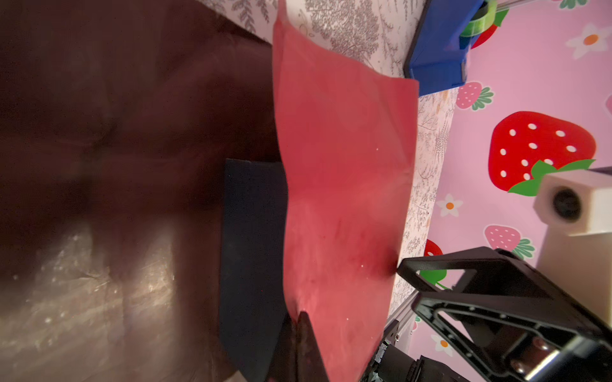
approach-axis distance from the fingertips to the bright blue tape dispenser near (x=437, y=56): 25.8 cm
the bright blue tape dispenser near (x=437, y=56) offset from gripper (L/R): 18.4 cm right
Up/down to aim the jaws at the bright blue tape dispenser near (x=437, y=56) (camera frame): Up
